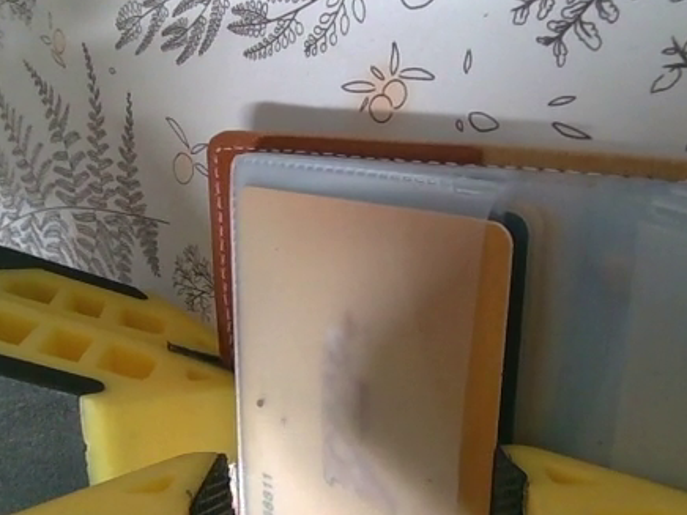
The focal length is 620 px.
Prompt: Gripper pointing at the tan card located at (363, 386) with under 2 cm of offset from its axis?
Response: Yes

